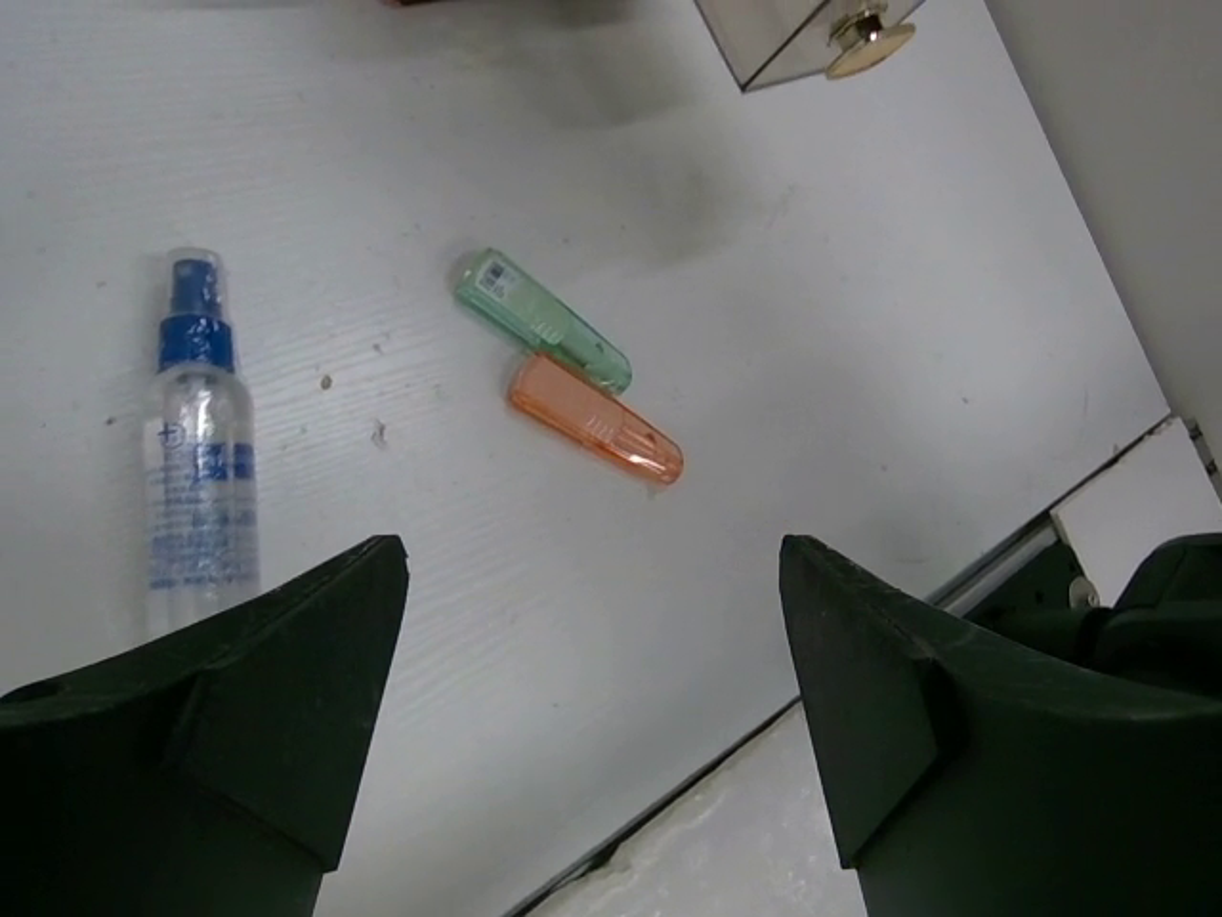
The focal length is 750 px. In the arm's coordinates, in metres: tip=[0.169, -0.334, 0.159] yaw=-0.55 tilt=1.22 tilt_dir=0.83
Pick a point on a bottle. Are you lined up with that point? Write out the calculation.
Bottle: at (201, 415)
Going straight down, the gripper lands at: (415, 614)
Error right in the picture ≈ -0.079 m
Error up in the picture ≈ 0.057 m
Picture right, in the arm's axes = (cos(yaw), sin(yaw)) = (cos(-0.55), sin(-0.55)) = (0.853, -0.523)
Picture up, in the arm's axes = (-sin(yaw), cos(yaw)) = (0.523, 0.853)
Move = error right × picture right + error up × picture up = -0.079 × (0.853, -0.523) + 0.057 × (0.523, 0.853) = (-0.038, 0.090) m
Target = tip + move = (0.169, -0.334) + (-0.038, 0.090) = (0.131, -0.244) m
Length of the move = √((-0.038)² + 0.090²) = 0.098 m
Lined up (within 0.02 m)? 0.098 ≥ 0.02, so no
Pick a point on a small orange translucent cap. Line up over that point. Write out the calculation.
Small orange translucent cap: at (545, 390)
Going straight down, the gripper lands at: (415, 614)
Error right in the picture ≈ 0.044 m
Error up in the picture ≈ 0.093 m
Picture right, in the arm's axes = (cos(yaw), sin(yaw)) = (cos(-0.55), sin(-0.55)) = (0.853, -0.523)
Picture up, in the arm's axes = (-sin(yaw), cos(yaw)) = (0.523, 0.853)
Move = error right × picture right + error up × picture up = 0.044 × (0.853, -0.523) + 0.093 × (0.523, 0.853) = (0.086, 0.056) m
Target = tip + move = (0.169, -0.334) + (0.086, 0.056) = (0.255, -0.278) m
Length of the move = √(0.086² + 0.056²) = 0.103 m
Lined up before the move (within 0.02 m)? 0.103 ≥ 0.02, so no
